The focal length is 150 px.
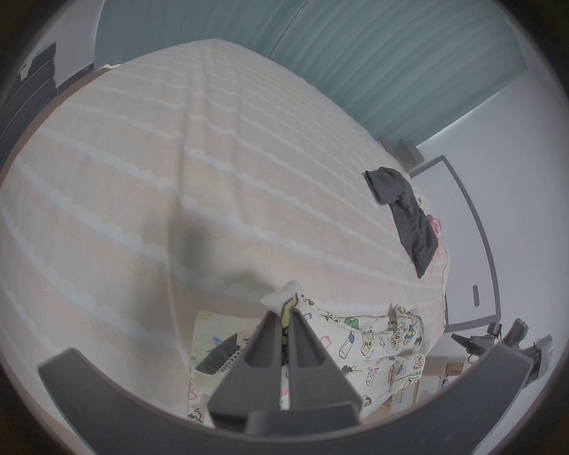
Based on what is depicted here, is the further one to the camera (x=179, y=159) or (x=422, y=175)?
(x=422, y=175)

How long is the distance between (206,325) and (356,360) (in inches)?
7.67

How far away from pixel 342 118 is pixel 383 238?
0.700 meters

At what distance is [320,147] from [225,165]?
0.298m

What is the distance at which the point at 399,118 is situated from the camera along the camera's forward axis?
1.059m

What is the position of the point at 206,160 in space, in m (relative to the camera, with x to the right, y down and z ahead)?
(-0.111, -0.096, 0.194)

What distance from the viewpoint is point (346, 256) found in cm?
27.9

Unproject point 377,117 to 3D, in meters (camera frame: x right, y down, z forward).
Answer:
(0.868, -1.032, 1.095)

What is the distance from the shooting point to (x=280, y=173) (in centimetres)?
26.3

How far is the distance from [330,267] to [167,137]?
32.6 cm

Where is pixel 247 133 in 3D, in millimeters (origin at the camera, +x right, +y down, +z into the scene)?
(-70, -180, 259)

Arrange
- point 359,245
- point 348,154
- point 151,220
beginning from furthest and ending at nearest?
point 348,154, point 359,245, point 151,220

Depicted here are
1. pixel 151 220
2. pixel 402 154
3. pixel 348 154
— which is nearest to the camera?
pixel 151 220

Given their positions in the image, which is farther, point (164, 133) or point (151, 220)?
point (164, 133)

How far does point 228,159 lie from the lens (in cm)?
21.4

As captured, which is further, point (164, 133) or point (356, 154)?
point (356, 154)

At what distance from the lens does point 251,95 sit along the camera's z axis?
1.067 feet

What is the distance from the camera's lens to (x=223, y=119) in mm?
239

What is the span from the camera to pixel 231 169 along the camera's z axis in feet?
0.693

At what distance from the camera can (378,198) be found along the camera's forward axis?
482 millimetres

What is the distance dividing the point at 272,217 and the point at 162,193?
0.146 m

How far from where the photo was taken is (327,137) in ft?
1.498

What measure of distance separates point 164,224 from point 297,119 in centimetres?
43.8
